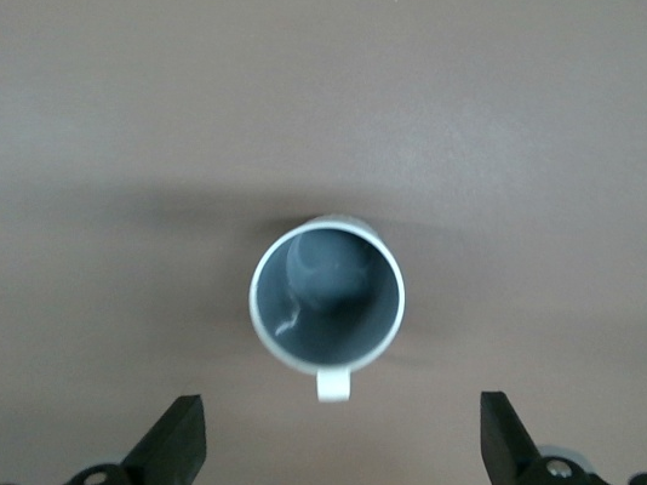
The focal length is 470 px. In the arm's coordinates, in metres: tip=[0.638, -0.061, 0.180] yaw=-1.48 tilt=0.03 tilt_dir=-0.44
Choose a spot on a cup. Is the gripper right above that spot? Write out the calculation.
Cup: at (326, 289)
Spot straight below the gripper: (353, 289)
Gap right in the picture ≈ -0.019 m
Gap up in the picture ≈ 0.001 m
Picture right, in the arm's axes = (cos(yaw), sin(yaw)) = (cos(-1.48), sin(-1.48)) = (0.091, -0.996)
Picture up, in the arm's axes = (-sin(yaw), cos(yaw)) = (0.996, 0.091)
Move = gap right × picture right + gap up × picture up = -0.019 × (0.091, -0.996) + 0.001 × (0.996, 0.091) = (-0.001, 0.019) m
Goal = tip + move = (0.638, -0.061) + (-0.001, 0.019) = (0.637, -0.042) m
Distance to move = √((-0.001)² + 0.019²) = 0.019 m
Lined up (within 0.02 m)? 0.019 < 0.02, so yes
